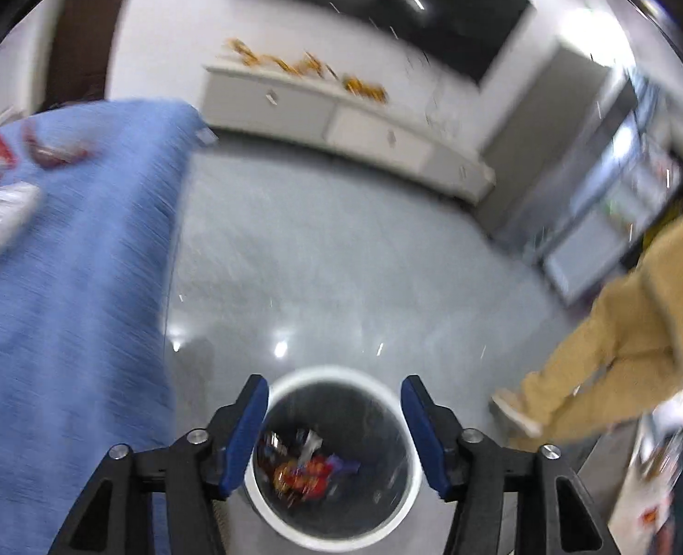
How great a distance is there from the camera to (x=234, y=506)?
37.2 cm

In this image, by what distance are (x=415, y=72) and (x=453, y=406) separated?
1644 mm

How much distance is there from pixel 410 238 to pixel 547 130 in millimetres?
1252

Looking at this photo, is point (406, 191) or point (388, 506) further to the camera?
point (406, 191)

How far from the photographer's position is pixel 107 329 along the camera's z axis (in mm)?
99

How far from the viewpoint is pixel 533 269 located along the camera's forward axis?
6.596ft

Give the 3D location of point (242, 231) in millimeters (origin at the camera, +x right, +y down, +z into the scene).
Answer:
(-310, -150, 856)

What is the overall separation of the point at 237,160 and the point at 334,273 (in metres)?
0.708

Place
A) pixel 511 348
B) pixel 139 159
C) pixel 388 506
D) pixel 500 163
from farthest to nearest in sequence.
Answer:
1. pixel 500 163
2. pixel 511 348
3. pixel 388 506
4. pixel 139 159

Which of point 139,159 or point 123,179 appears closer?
point 123,179

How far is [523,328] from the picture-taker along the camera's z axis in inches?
50.08

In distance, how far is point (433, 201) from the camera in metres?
1.769

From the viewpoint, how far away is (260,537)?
34.8 centimetres

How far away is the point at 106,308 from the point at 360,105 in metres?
1.344

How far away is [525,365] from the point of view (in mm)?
1070

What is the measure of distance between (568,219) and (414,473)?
2315mm

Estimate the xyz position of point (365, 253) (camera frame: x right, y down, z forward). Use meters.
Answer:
(0.086, -0.090, 1.046)

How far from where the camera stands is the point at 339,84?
47.80 inches

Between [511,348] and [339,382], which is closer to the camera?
[339,382]

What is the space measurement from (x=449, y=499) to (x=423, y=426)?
0.028 m

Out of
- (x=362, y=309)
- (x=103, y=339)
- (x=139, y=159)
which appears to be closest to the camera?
(x=103, y=339)

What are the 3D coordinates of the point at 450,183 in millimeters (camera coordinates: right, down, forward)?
(680, -600, 1635)

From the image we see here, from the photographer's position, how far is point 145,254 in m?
0.136
